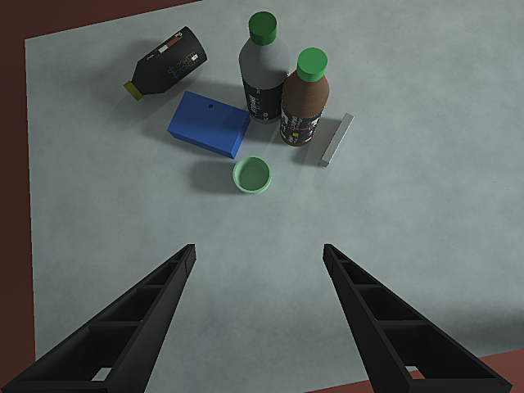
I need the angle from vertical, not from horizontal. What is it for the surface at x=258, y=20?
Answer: 90 degrees
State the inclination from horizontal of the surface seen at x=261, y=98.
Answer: 90 degrees
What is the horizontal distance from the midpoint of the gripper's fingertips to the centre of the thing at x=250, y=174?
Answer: 0.103 m
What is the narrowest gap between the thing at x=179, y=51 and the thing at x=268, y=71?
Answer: 0.097 m
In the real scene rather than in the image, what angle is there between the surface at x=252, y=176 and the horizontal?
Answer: 0 degrees
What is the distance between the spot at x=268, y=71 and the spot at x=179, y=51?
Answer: 0.185 m
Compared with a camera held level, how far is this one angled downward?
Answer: 80 degrees
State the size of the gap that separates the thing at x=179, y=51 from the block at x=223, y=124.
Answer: 0.030 m
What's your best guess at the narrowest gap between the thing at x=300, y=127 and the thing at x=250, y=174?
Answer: 0.054 m
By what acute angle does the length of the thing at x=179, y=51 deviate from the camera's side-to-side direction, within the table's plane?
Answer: 40 degrees
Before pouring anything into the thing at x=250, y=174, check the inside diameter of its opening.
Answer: 0.051 m
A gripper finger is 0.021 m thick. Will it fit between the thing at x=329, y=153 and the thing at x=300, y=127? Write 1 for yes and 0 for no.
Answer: 1
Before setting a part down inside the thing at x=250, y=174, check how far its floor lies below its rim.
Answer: 0.034 m
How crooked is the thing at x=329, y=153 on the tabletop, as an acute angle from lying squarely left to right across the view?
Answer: 60 degrees
